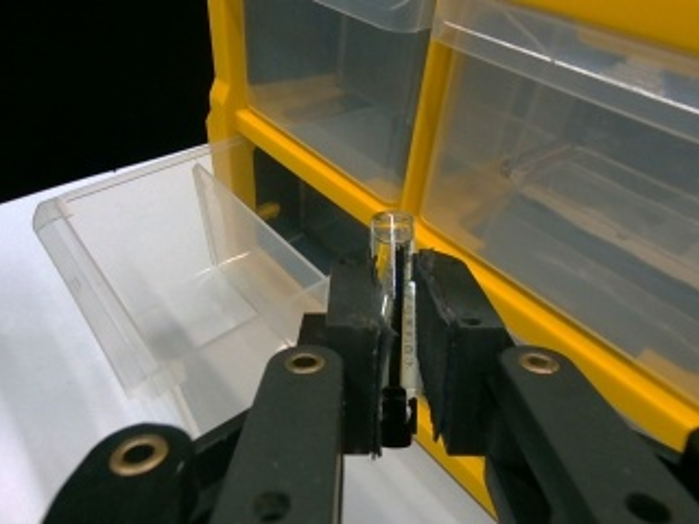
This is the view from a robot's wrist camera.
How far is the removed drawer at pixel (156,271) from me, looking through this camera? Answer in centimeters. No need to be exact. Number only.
27
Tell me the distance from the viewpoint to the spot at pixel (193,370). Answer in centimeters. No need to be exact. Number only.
16
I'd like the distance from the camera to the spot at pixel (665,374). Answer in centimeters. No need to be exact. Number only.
13
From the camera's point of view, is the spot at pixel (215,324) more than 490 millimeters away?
no
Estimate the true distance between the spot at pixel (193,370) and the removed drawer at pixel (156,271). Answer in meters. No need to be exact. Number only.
0.13
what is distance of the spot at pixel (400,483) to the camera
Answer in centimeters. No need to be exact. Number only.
23
